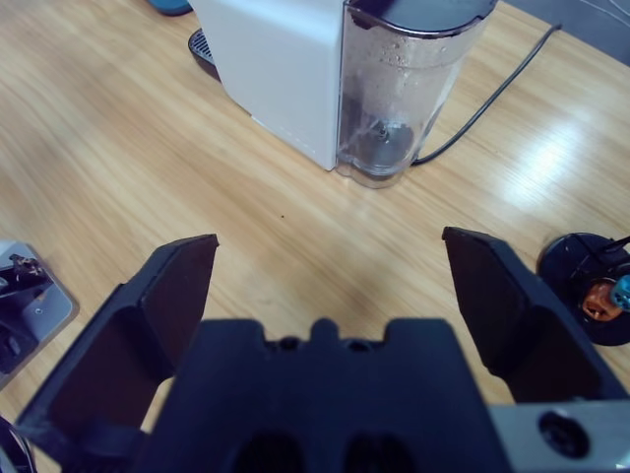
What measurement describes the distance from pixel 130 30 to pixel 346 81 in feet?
1.34

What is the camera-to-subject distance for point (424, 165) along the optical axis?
333 millimetres

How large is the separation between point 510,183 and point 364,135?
0.18 metres

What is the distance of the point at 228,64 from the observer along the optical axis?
30.5 centimetres

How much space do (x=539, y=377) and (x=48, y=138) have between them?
0.51 metres

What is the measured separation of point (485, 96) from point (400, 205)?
201 millimetres

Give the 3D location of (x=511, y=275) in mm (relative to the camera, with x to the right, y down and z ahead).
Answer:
(52, 7, 80)

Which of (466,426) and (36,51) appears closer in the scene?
(466,426)

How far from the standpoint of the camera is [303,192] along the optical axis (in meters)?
0.32

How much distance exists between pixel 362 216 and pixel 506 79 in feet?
0.93

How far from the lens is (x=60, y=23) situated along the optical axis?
43.0cm

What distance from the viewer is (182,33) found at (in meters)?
0.41

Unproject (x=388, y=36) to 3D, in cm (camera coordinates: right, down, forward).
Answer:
(3.9, -12.8, 17.3)

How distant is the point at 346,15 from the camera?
178mm

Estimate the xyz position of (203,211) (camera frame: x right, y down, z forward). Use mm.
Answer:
(-128, -42, 312)

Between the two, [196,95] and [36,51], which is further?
[36,51]

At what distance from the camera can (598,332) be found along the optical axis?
0.848ft

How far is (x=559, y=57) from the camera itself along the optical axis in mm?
396

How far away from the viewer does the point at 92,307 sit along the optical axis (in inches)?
10.83

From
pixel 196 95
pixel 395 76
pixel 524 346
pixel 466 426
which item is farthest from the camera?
pixel 196 95

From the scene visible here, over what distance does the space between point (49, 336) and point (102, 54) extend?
386mm

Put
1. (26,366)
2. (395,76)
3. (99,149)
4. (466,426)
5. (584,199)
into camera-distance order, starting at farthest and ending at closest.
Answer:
(99,149) > (584,199) > (26,366) > (395,76) > (466,426)

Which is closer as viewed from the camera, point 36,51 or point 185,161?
point 185,161
